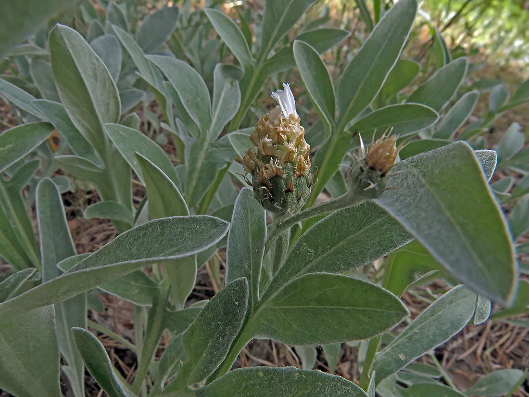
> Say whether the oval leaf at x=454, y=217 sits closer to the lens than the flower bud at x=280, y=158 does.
yes
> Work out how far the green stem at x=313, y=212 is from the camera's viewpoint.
Maybe 4.5 in.
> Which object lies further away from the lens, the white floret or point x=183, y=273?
point x=183, y=273
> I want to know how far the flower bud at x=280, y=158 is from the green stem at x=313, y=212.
Just about 0.6 in.
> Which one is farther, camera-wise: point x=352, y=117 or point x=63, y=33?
Point x=352, y=117 is the farther one.
